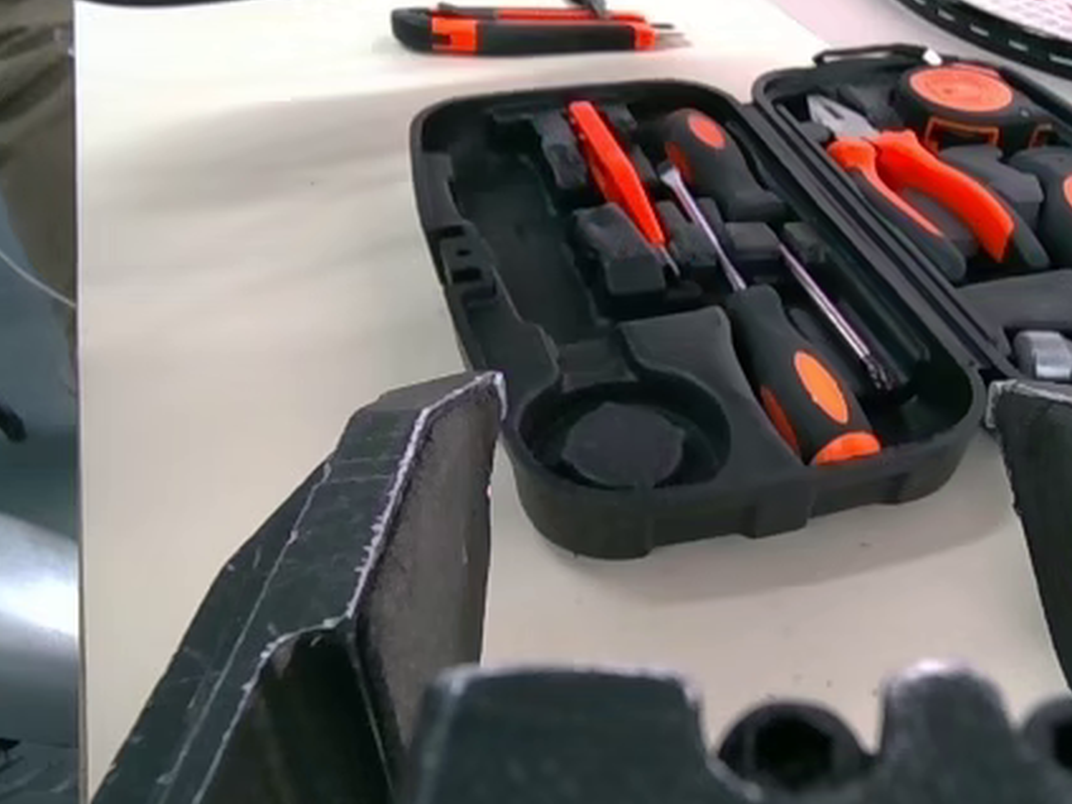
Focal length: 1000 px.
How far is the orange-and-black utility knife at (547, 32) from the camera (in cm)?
53.6
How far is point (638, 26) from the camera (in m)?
0.543
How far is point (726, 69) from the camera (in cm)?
53.1
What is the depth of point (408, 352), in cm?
32.5
